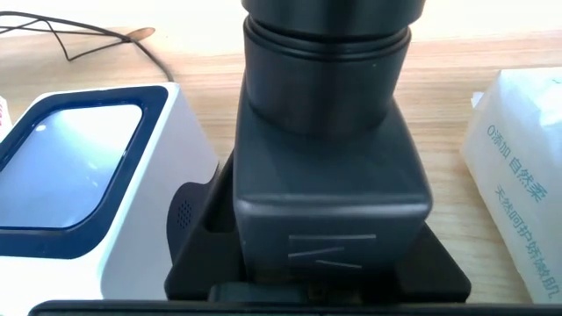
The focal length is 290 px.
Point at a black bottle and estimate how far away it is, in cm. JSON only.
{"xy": [332, 194], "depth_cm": 5.5}
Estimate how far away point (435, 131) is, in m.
0.165
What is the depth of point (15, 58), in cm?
40.5
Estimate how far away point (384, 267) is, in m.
0.069
